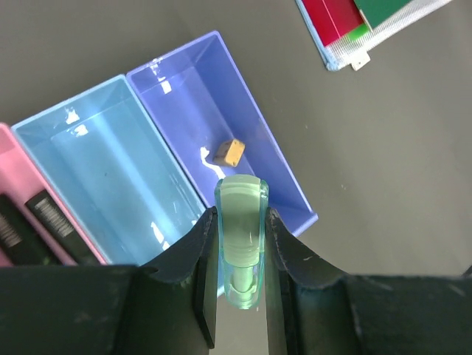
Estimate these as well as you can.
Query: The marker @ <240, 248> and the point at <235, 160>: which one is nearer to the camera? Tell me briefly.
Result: Looks like the marker @ <240, 248>.
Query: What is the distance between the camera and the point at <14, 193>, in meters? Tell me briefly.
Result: It's 0.223 meters away.
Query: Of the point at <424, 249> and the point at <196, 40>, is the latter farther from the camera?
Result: no
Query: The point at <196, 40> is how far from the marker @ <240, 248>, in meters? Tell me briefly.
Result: Around 0.145 meters.
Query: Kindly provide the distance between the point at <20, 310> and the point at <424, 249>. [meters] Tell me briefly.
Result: It's about 0.470 meters.
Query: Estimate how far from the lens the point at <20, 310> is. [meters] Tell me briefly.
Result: I'd say 0.031 meters.
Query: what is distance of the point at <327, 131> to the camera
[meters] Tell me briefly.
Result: Close to 0.328 meters.
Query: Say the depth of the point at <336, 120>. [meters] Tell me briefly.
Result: 0.331 meters.
